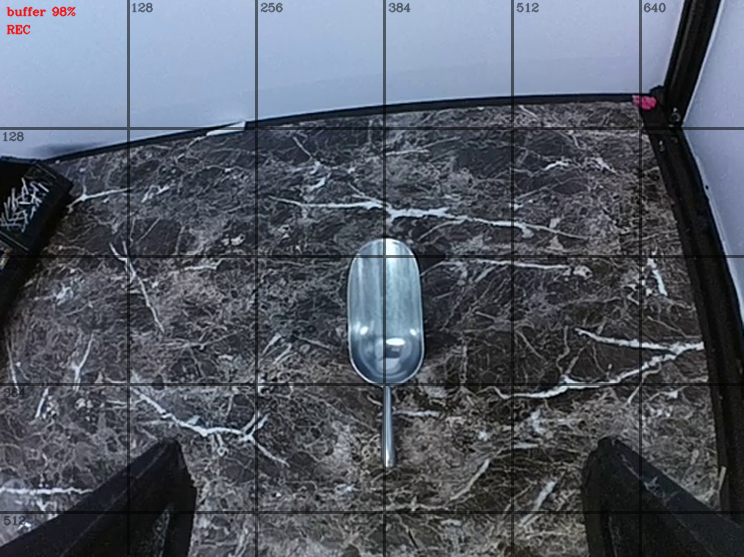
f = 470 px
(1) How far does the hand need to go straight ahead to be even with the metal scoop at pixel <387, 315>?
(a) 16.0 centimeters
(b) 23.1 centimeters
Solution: (b)
